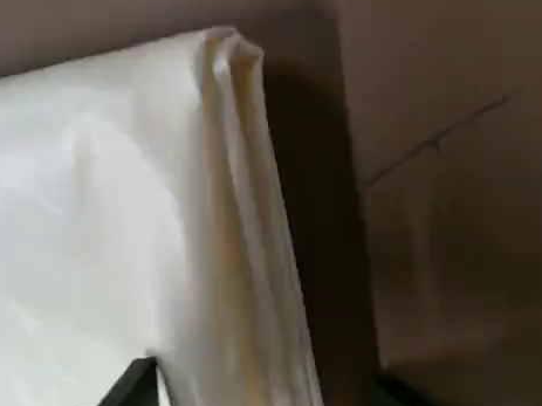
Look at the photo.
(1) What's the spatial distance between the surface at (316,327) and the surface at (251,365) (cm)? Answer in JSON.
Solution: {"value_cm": 2.8}
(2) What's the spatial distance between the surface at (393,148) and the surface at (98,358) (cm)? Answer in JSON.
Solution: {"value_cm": 11.7}
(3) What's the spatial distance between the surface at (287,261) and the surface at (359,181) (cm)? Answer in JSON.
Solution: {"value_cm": 2.9}
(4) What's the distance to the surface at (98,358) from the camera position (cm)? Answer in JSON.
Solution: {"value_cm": 15.3}
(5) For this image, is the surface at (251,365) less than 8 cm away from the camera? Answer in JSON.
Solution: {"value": false}
